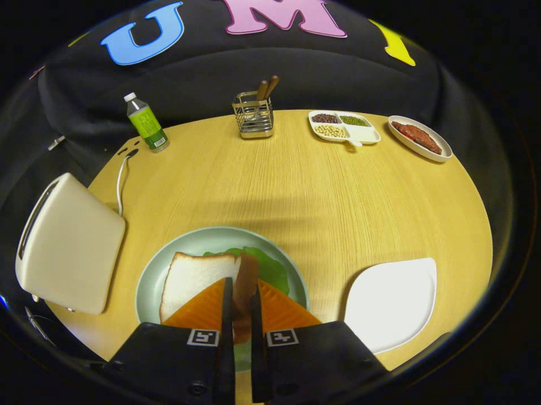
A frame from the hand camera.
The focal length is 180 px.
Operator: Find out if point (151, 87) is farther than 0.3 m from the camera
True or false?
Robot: True.
